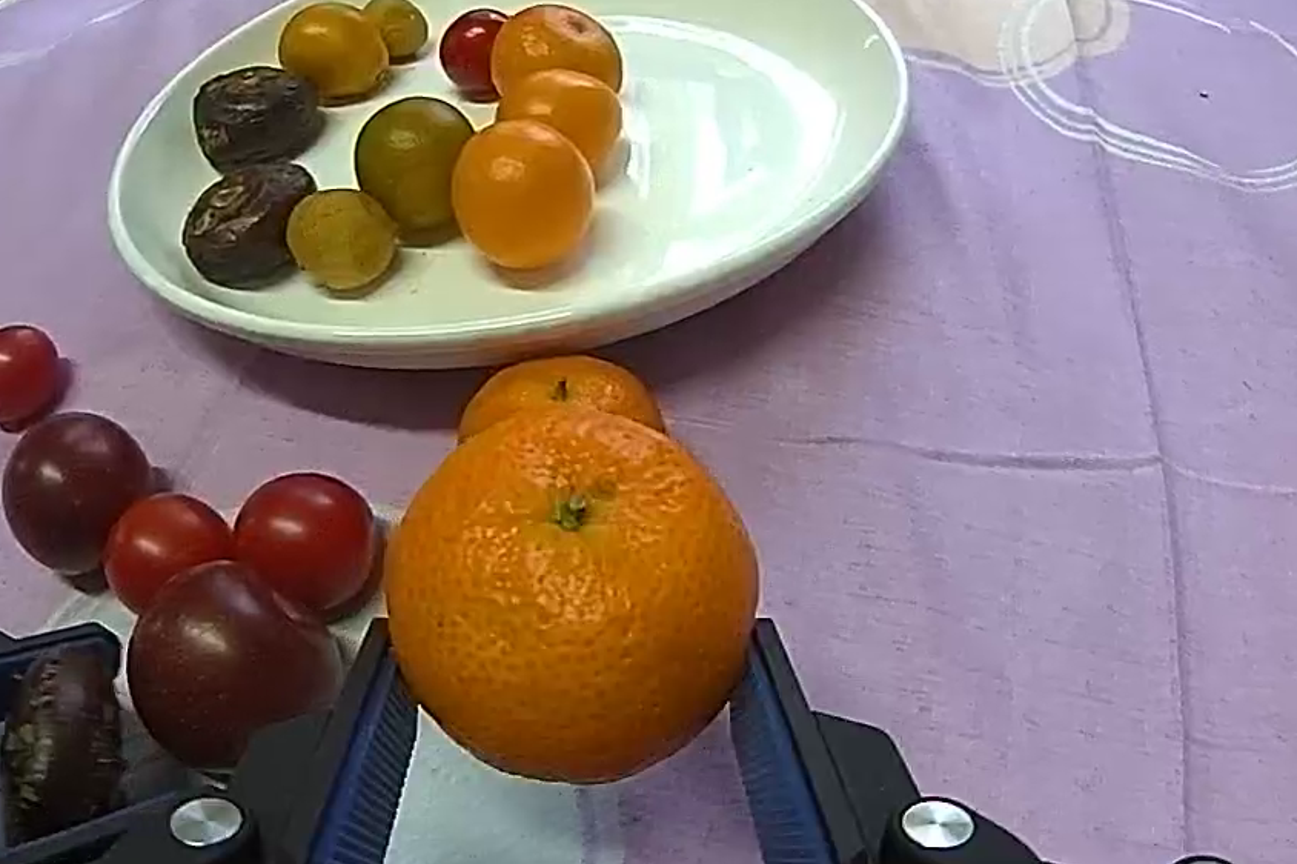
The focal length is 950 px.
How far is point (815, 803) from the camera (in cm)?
8.3
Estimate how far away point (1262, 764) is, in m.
0.14
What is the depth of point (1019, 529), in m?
0.19
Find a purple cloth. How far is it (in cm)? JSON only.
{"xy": [1224, 449], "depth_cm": 19.6}
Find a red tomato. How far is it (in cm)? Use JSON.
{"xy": [165, 534], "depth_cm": 18.8}
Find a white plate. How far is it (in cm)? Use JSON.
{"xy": [762, 82], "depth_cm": 31.0}
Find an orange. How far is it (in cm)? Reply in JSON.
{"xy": [566, 575], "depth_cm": 9.6}
